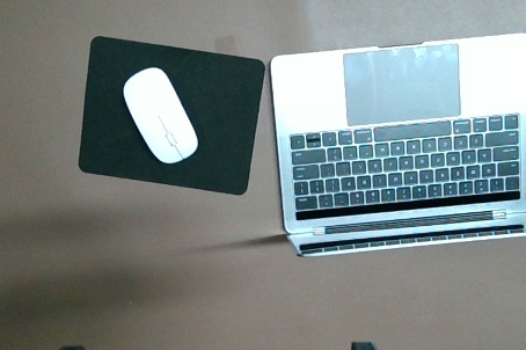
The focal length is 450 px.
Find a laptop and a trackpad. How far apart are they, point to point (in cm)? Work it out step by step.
Laptop: pixel (403, 141), depth ≈ 52.9 cm
Trackpad: pixel (393, 84), depth ≈ 52.1 cm
Difference in the image plane ≈ 6.8 cm
Depth difference = 52.9 - 52.1 = 0.8 cm
Straight-line distance = √(difference in the image plane² + depth difference²) = √(6.8² + 0.8²) = 6.8 cm
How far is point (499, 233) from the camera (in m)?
0.519
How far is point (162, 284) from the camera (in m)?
0.561
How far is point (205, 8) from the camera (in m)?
0.516
